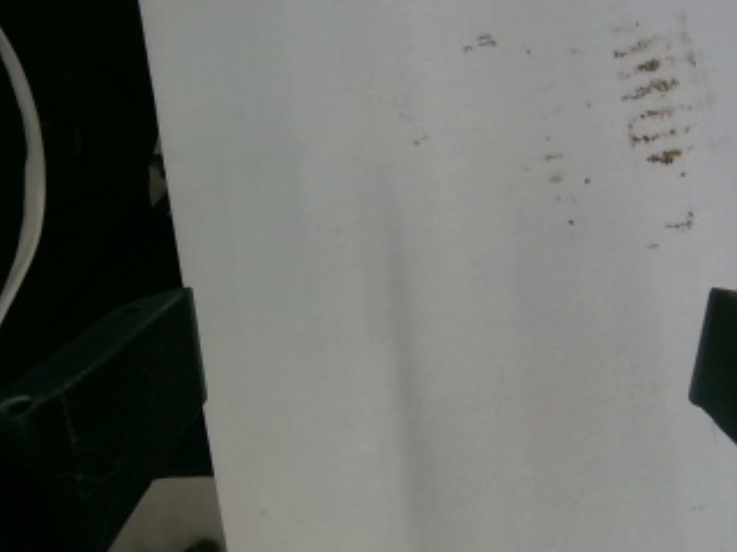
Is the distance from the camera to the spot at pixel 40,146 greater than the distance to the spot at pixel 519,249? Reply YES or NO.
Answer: YES
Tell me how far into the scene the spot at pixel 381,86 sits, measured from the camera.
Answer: about 23.9 cm
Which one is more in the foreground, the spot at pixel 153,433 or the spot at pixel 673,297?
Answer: the spot at pixel 153,433
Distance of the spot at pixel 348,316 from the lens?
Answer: about 23.6 cm
